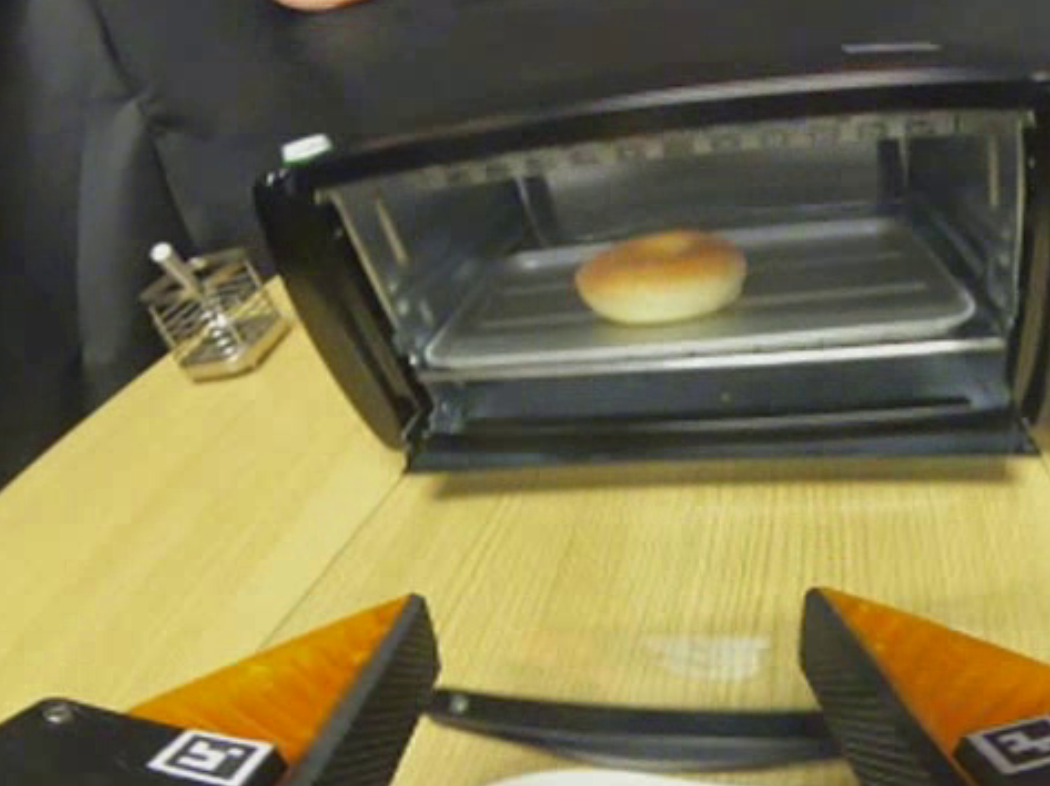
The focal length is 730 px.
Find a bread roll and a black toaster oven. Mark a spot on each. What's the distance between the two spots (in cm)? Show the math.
Bread roll: pixel (667, 276), depth: about 31.9 cm
Black toaster oven: pixel (953, 214), depth: about 31.7 cm
Difference in the image plane: about 14.5 cm
Depth difference = 31.9 - 31.7 = 0.2 cm
Distance = sqrt(difference in the image plane^2 + depth difference^2) = sqrt(14.5^2 + 0.2^2) = 14.5 cm
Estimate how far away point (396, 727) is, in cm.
11.4
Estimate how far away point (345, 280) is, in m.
0.289
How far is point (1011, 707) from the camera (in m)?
0.088
